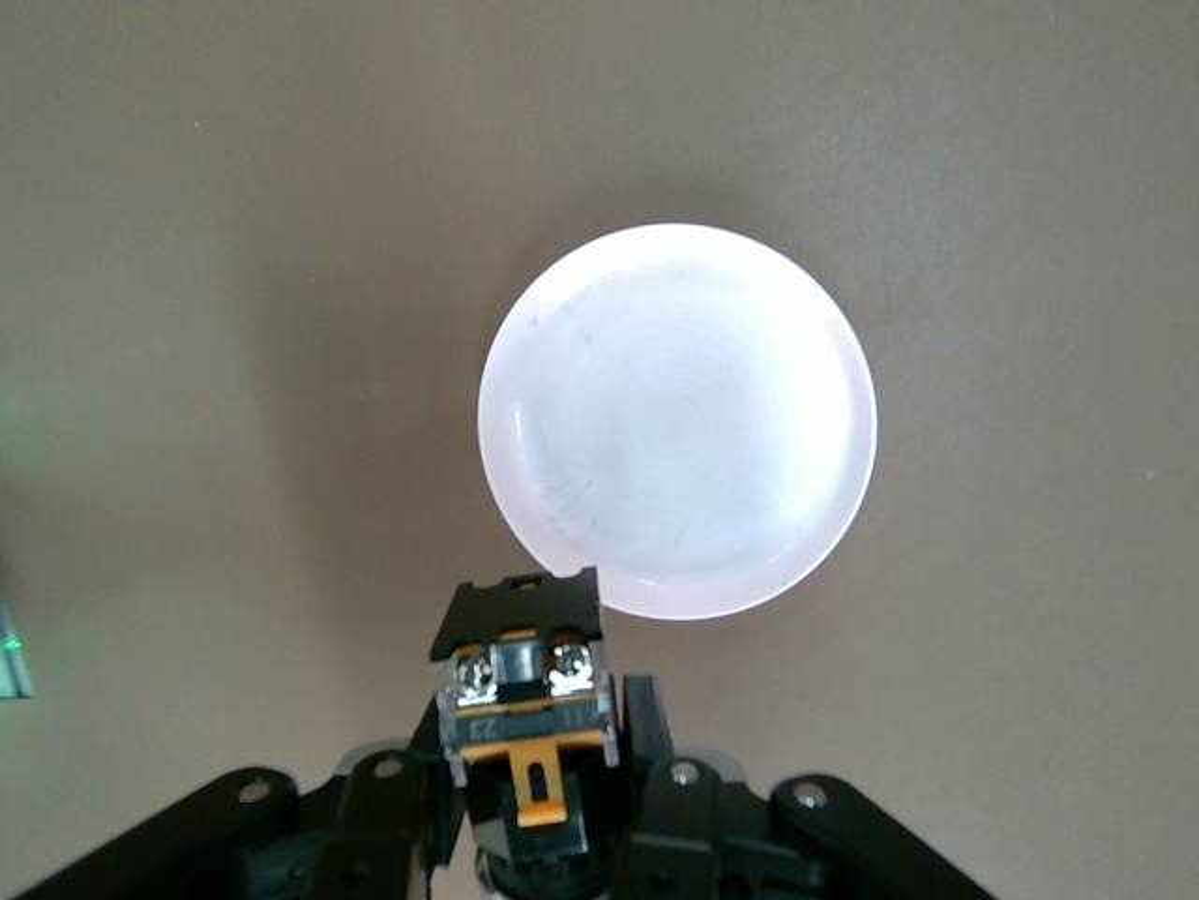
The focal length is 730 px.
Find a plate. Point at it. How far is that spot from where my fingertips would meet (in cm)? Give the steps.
Where the fingertips would meet: at (556, 717), depth ≈ 16.4 cm
Plate: at (680, 420), depth ≈ 34.7 cm
Forward = object depth − fingertip depth = 34.7 − 16.4 = 18.3 cm
Right of the fingertips ≈ 4.8 cm
Down from the fingertips ≈ -7.5 cm
Straight-line distance = √(forward² + right² + down²) = √(18.3² + 4.8² + (-7.5)²) = 20.4 cm
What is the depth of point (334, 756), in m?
0.433
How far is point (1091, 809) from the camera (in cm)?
34.1
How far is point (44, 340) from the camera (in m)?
0.425
